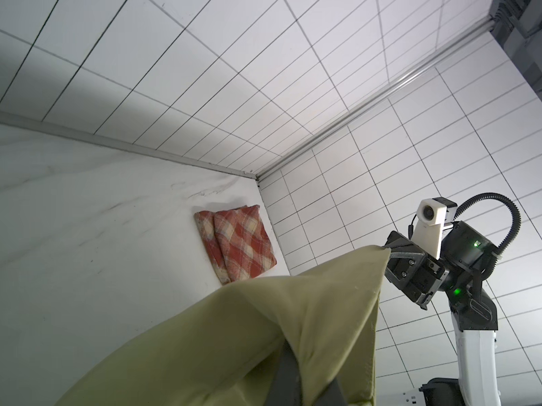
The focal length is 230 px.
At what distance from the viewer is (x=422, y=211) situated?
0.31m

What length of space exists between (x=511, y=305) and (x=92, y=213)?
1069 mm

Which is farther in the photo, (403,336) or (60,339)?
(403,336)

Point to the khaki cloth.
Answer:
(231,337)

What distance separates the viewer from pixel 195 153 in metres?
0.76

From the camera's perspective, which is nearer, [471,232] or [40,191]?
[471,232]

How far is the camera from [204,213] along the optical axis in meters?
0.65

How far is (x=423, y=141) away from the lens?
27.82 inches

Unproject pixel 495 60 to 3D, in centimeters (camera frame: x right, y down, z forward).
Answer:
(67.4, -40.3, 60.6)

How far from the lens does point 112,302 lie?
16.88 inches

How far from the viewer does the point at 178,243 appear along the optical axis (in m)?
0.58

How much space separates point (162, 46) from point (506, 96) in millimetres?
901

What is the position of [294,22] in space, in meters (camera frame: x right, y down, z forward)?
(0.051, -0.346, 0.465)

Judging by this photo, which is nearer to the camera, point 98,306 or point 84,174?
point 98,306

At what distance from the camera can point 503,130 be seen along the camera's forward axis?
0.60 meters

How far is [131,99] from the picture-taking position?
51.4 centimetres

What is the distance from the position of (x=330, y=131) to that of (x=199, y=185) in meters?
0.52

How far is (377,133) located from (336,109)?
0.558 feet
